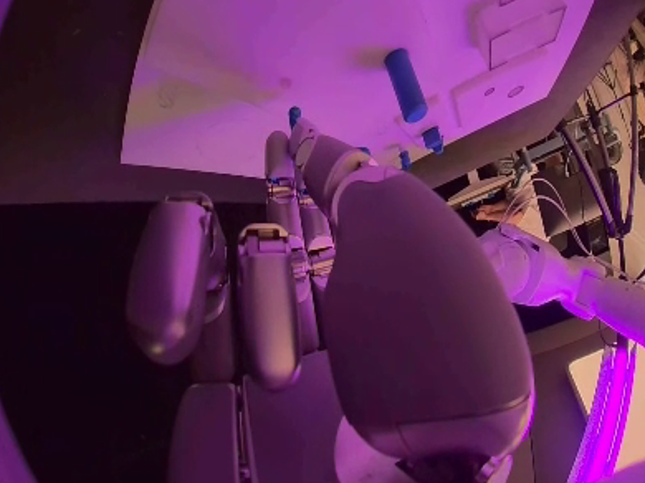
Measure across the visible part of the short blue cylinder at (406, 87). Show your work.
True size ≈ 4.5 cm
Opposite edges: (394, 50), (418, 120)
Size in the image = √((418 − 394)² + (120 − 50)²) = 74 px
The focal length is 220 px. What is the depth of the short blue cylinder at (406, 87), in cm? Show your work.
Depth = focal length × true size / size in the image = 220 × 4.5 / 74 = 13.4 cm
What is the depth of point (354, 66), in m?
0.145
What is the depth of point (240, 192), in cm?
28.2
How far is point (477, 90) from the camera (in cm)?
20.0
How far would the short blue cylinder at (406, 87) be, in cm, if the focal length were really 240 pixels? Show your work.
Depth = focal length × true size / size in the image = 240 × 4.5 / 74 = 14.6 cm
